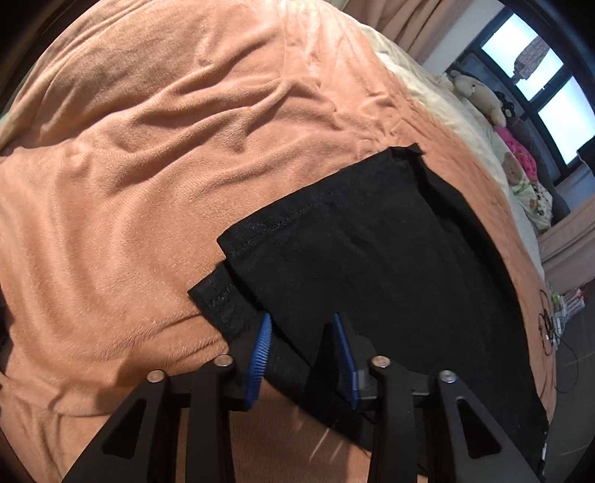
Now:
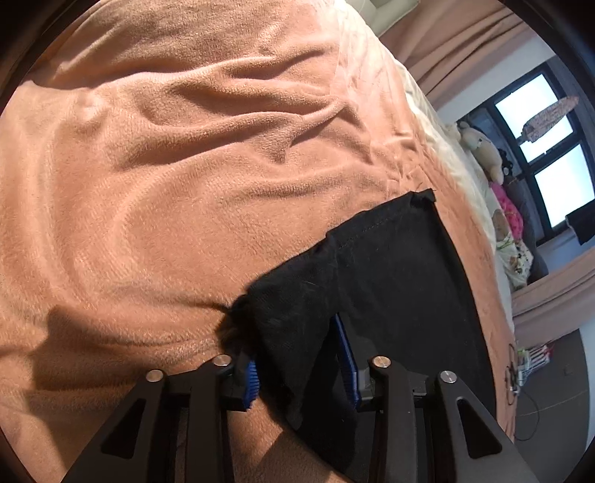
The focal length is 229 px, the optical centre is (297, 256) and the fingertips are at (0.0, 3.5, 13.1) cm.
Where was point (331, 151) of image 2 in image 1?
[289, 128]
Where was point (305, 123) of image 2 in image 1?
[253, 112]
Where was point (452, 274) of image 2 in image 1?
[459, 224]
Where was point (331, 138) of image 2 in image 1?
[289, 117]
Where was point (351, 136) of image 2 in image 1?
[309, 110]
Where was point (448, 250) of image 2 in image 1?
[448, 199]
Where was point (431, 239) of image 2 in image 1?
[420, 191]
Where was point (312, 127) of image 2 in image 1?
[262, 114]
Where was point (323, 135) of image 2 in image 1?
[279, 116]
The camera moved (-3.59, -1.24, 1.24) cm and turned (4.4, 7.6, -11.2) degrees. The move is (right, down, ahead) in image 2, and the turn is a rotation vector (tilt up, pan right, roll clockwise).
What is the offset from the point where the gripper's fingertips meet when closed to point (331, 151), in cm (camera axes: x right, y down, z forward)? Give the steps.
In image 1: (289, 128)
Lens distortion: large, but it has little effect on this depth
With the camera's turn undone = (289, 128) rotated by (-4.4, -7.6, 11.2) degrees = (282, 147)
Disparity in x = 282 - 331 = -49 px
Pixels from centre = 282 - 297 = -15 px
Depth = (focal length × move right - pixels from centre × move ahead) / disparity = (229 × (-3.59) - (-15) × 1.24) / (-49) = (-822.11 - (-18.6)) / (-49) = -803.51 / (-49) = 16.4 cm
Right of the camera ≈ 2.6 cm
Down from the camera ≈ -8.2 cm
Offset = (right, down, depth) - fingertips = (2.6, -8.2, 16.4) - (0.0, 3.5, 13.1) = (2.6, -11.7, 3.3) cm
Would closing now pinch that exact spot? no
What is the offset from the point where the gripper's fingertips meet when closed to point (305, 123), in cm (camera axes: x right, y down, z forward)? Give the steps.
In image 1: (253, 112)
Lens distortion: large, but it has little effect on this depth
With the camera's turn undone = (253, 112) rotated by (-4.4, -7.6, 11.2) degrees = (251, 124)
Disparity in x = 251 - 305 = -54 px
Pixels from centre = 251 - 297 = -46 px
Depth = (focal length × move right - pixels from centre × move ahead) / disparity = (229 × (-3.59) - (-46) × 1.24) / (-54) = (-822.11 - (-57.04)) / (-54) = -765.07 / (-54) = 14.2 cm
Right of the camera ≈ 0.5 cm
Down from the camera ≈ -9.4 cm
Offset = (right, down, depth) - fingertips = (0.5, -9.4, 14.2) - (0.0, 3.5, 13.1) = (0.5, -12.9, 1.1) cm
Would closing now pinch that exact spot? no
